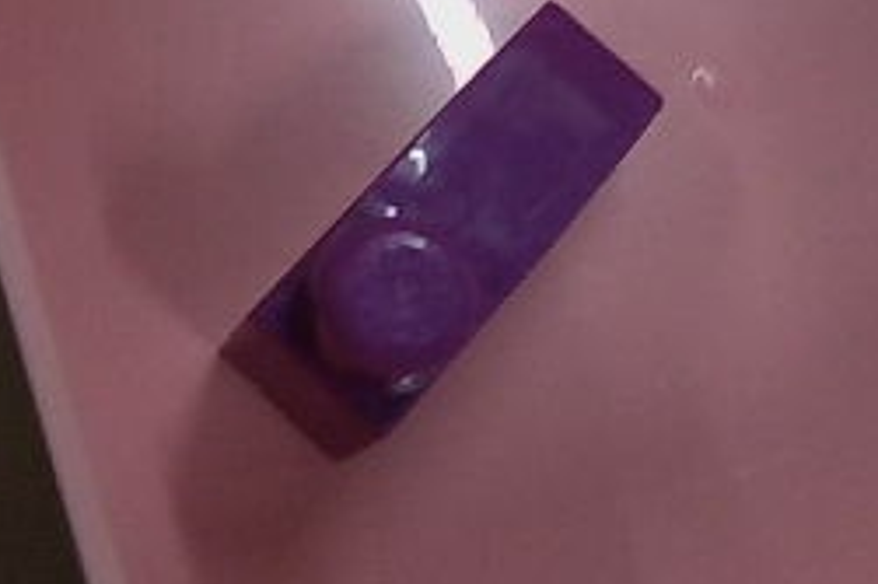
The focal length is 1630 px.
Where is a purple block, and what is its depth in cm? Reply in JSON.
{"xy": [386, 298], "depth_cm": 27.0}
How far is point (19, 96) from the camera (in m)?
0.317
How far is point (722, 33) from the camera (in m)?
0.355
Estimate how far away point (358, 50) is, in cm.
33.6
